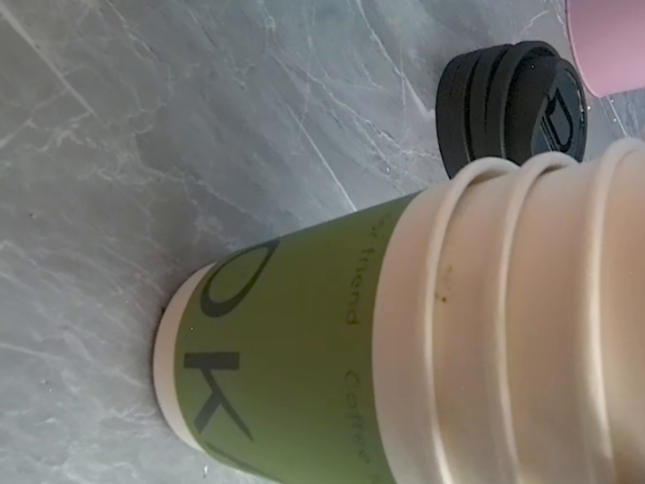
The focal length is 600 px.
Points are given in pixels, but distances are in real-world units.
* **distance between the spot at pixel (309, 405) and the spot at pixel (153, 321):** 8 centimetres
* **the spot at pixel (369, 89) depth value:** 28 centimetres
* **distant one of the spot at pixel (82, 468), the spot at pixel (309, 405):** the spot at pixel (82, 468)
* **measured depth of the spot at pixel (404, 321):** 12 centimetres
